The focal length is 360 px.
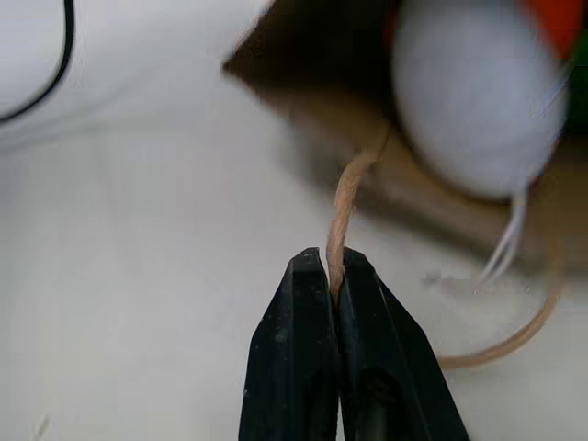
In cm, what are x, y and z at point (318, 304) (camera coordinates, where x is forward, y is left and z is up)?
(6.9, -0.5, -1.6)

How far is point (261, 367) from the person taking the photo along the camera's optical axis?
0.06 metres

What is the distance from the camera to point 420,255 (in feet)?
0.49

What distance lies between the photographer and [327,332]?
0.06 metres

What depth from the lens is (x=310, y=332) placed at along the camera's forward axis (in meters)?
0.06

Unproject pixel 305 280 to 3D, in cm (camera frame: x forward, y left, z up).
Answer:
(7.4, -0.3, -1.2)

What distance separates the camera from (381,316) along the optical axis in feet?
0.22

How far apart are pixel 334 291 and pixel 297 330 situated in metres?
0.01

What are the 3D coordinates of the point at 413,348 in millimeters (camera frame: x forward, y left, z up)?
(64, -22, -23)

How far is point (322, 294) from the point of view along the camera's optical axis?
71 mm

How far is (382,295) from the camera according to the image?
71 mm

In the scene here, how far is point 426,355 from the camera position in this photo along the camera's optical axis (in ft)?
0.21

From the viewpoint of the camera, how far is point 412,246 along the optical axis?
153mm

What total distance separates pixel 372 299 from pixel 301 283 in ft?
0.05

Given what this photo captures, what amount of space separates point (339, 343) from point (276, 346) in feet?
0.04
